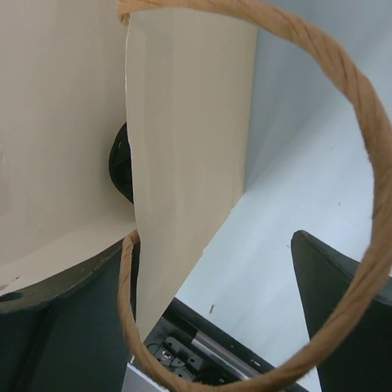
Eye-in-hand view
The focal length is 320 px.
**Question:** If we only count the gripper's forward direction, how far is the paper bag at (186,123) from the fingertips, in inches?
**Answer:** about 2.3 in

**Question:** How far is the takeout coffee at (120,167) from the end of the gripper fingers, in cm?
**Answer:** about 17.1 cm

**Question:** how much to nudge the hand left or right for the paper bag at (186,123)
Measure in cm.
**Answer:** left 1.8 cm

